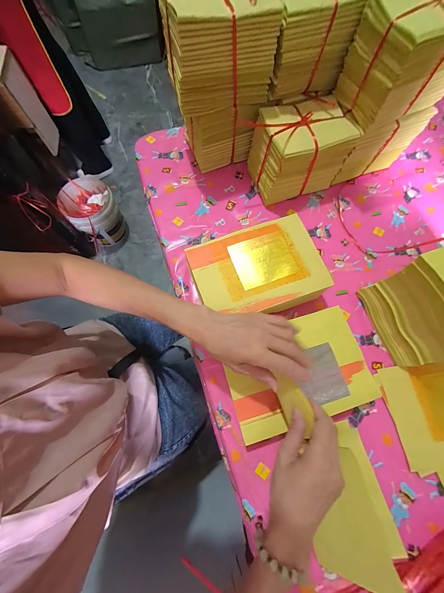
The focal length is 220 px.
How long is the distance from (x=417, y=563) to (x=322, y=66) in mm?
803

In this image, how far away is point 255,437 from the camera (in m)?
0.343

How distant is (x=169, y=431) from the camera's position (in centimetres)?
49.3

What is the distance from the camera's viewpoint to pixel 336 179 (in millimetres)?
522

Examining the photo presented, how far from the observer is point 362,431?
0.385 meters

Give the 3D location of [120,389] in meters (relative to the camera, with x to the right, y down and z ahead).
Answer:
(-0.162, 0.148, 0.357)

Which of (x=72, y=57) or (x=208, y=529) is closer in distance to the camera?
(x=208, y=529)

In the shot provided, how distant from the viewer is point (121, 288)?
321 mm

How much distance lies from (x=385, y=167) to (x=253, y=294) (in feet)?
1.594

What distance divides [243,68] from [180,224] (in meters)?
0.282

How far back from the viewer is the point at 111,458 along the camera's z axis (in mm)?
283

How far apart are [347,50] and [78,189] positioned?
4.016 feet

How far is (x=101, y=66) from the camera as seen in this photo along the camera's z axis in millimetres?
1720

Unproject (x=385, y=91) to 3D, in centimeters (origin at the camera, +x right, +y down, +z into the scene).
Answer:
(26.1, -32.6, 35.8)

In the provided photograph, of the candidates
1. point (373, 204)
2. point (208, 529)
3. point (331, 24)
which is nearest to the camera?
point (331, 24)

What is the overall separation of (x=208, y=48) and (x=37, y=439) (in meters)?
0.538

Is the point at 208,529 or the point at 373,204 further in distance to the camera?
the point at 208,529

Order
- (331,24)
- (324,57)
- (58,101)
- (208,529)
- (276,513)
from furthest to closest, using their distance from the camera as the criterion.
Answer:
(58,101), (208,529), (324,57), (331,24), (276,513)

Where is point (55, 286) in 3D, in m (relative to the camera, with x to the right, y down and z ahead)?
(-0.220, -0.013, 0.297)

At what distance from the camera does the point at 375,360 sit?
1.380ft

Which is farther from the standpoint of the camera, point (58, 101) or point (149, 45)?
point (149, 45)

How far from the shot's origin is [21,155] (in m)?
1.309

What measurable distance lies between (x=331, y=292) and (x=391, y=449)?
0.284 meters
